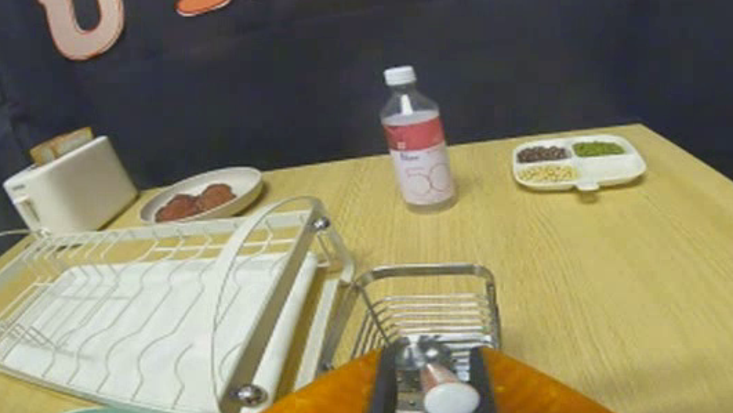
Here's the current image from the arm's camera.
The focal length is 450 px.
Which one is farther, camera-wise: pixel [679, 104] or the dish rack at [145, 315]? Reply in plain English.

Pixel [679, 104] is more distant.

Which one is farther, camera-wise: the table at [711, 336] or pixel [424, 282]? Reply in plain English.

Pixel [424, 282] is more distant.

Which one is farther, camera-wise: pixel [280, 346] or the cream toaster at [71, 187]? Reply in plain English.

The cream toaster at [71, 187] is more distant.

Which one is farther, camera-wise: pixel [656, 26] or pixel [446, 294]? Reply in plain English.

Pixel [656, 26] is more distant.

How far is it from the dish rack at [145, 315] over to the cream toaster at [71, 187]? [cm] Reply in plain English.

Approximately 34 centimeters.

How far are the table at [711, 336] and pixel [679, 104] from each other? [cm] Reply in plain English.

approx 56 centimeters

